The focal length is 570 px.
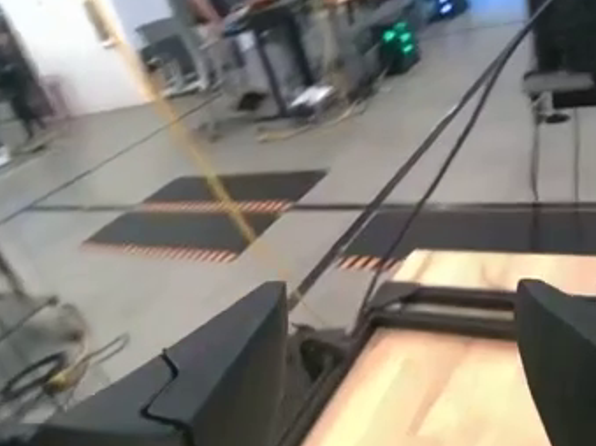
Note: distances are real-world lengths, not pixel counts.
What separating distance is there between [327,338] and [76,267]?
3161 millimetres

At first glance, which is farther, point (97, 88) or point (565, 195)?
point (97, 88)

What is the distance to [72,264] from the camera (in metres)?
3.672

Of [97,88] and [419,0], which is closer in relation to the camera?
[419,0]

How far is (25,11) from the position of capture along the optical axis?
595.5 cm

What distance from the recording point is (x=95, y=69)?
20.404ft

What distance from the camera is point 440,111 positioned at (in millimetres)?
3948

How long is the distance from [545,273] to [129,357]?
2.154m

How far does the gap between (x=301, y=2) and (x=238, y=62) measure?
952 millimetres

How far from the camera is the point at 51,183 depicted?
17.468ft

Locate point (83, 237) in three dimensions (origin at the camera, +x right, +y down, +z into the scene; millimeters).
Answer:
(-1444, 99, 4008)

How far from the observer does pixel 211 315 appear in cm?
263.4

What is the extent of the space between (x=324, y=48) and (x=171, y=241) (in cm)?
216.0

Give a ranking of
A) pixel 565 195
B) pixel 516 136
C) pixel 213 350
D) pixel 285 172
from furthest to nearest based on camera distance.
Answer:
pixel 285 172 → pixel 516 136 → pixel 565 195 → pixel 213 350

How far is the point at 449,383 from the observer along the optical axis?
647mm

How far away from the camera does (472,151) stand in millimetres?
3235

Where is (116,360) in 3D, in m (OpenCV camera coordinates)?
(-0.776, 0.596, 2.552)

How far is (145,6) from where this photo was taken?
18.588 feet

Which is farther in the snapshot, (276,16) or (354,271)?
(276,16)

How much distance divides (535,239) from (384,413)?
1877 mm

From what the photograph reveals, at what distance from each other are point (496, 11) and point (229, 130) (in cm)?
298.3

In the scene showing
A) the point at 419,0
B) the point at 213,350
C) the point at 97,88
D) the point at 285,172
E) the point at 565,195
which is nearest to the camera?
the point at 213,350

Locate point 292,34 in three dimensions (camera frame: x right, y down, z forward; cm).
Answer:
(-3.6, -154.9, 464.5)
